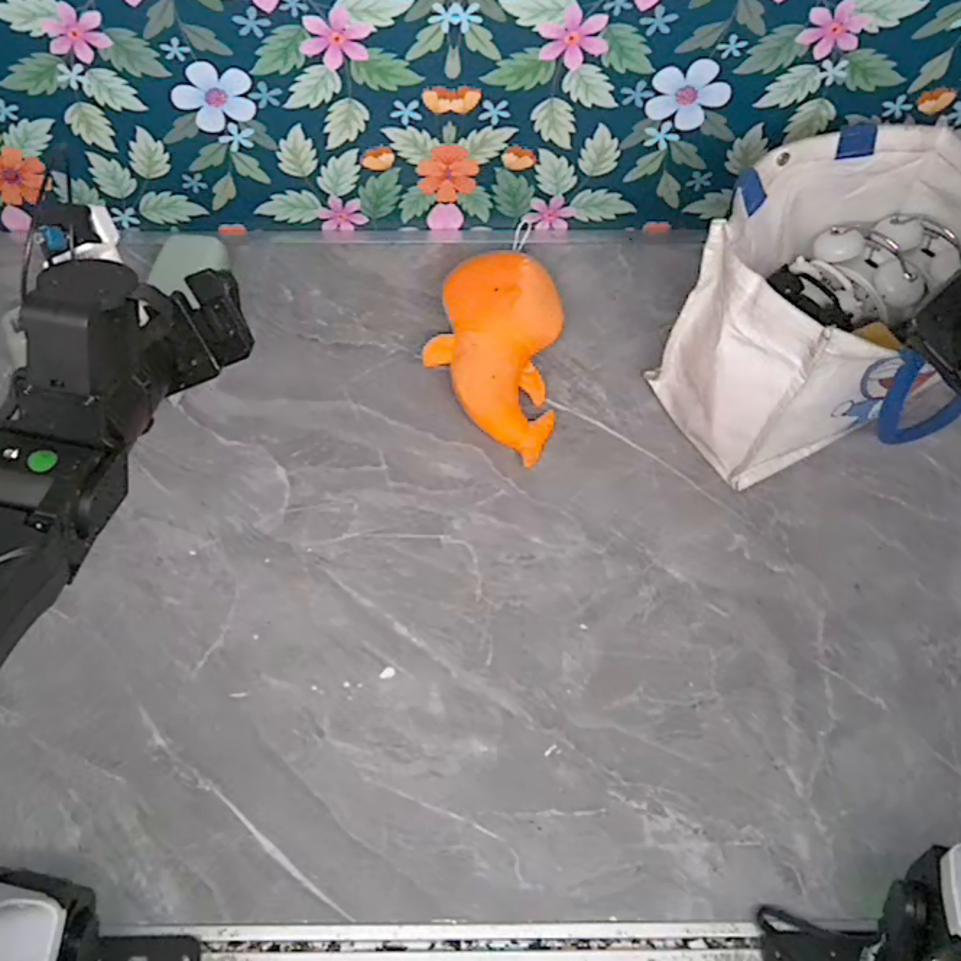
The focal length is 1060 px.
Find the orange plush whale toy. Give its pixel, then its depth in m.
(503, 309), 1.054 m
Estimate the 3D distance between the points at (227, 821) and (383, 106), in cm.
70.9
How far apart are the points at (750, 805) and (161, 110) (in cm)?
86.3
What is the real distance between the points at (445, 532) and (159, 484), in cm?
28.3
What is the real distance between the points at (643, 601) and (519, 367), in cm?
25.6
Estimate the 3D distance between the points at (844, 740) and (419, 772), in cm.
35.3
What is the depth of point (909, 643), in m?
0.93
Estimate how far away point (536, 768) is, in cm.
86.8
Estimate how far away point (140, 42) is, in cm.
107.3
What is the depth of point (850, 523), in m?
1.00
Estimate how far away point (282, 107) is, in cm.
113.6
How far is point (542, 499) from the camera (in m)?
1.02
